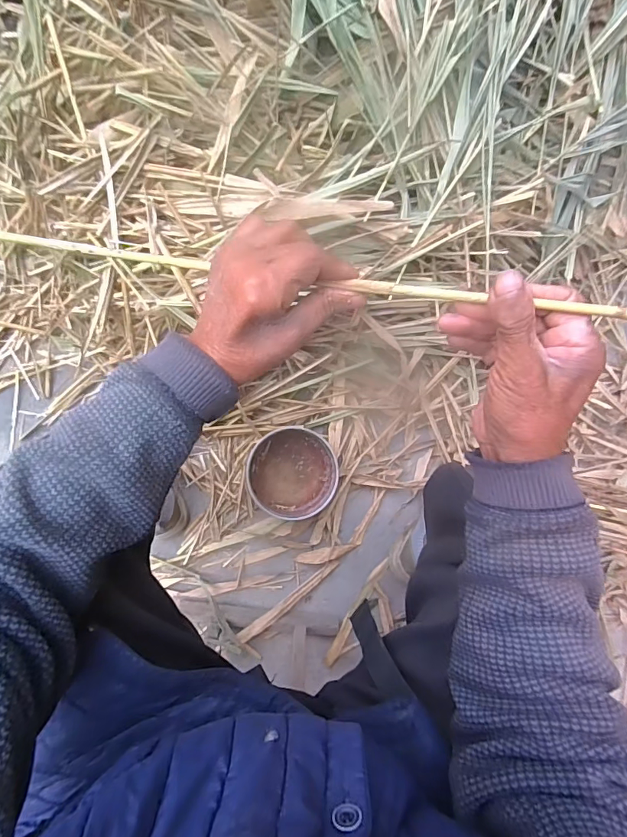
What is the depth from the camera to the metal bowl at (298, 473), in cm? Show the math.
Edge pixels: (292, 426), (292, 521)
Real span across the view ≈ 17.2 cm
Span in the image = 521 − 426 = 95 px
Focal length ≈ 430 px
Distance = focal length × real span ÷ span in the image = 430 × 17.2 ÷ 95 = 77.9 cm
